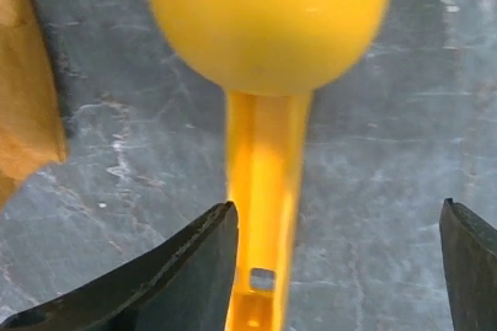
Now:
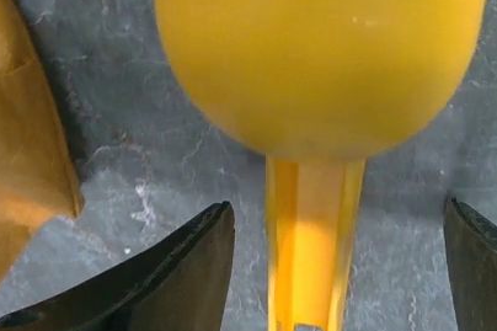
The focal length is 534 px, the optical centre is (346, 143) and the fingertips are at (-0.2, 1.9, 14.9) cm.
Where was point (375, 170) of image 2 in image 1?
[318, 123]
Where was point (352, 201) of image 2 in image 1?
[296, 141]
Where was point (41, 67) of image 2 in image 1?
[38, 29]
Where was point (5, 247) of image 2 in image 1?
out of view
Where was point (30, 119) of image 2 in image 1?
[29, 69]
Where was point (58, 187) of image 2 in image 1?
[48, 133]
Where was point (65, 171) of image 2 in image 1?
[54, 121]
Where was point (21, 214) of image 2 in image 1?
[10, 165]
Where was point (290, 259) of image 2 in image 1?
[248, 201]
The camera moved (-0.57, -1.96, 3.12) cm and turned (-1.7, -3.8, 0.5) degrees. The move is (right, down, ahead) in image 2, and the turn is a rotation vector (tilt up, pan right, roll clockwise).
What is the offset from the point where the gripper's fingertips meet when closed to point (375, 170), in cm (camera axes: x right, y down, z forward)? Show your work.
Same point in image 1: (318, 123)
Lens distortion: small
With the camera's turn undone = (318, 123) rotated by (1.7, 3.8, -0.5) degrees = (353, 107)
Disparity in y = 107 − 170 = -63 px
Pixels from centre = 107 − 143 = -36 px
Depth = (focal length × move down − pixels from centre × move ahead) / disparity = (534 × (-1.96) − (-36) × 3.12) / (-63) = (-1046.64 − (-112.32)) / (-63) = -934.32 / (-63) = 14.8 cm
Right of the camera = (x − centre x) × depth / focal length = (375 − 346) × 14.8 / 534 = 0.8 cm
Down from the camera = (y − centre y) × depth / focal length = (170 − 143) × 14.8 / 534 = 0.7 cm
From the fingertips = (right, down, depth) − fingertips = (0.8, 0.7, 14.8) − (-0.2, 1.9, 14.9) = (1.0, -1.2, -0.1) cm
Is that point where the fingertips would close? maybe
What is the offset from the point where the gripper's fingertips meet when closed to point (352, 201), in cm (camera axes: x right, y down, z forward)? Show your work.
Same point in image 1: (296, 141)
Lens distortion: small
With the camera's turn undone = (296, 141) rotated by (1.7, 3.8, -0.5) degrees = (331, 125)
Disparity in y = 125 − 201 = -76 px
Pixels from centre = 125 − 143 = -18 px
Depth = (focal length × move down − pixels from centre × move ahead) / disparity = (534 × (-1.96) − (-18) × 3.12) / (-76) = (-1046.64 − (-56.16)) / (-76) = -990.48 / (-76) = 13.0 cm
Right of the camera = (x − centre x) × depth / focal length = (352 − 346) × 13.0 / 534 = 0.1 cm
Down from the camera = (y − centre y) × depth / focal length = (201 − 143) × 13.0 / 534 = 1.4 cm
From the fingertips = (right, down, depth) − fingertips = (0.1, 1.4, 13.0) − (-0.2, 1.9, 14.9) = (0.3, -0.5, -1.9) cm
Is that point where the fingertips would close? maybe
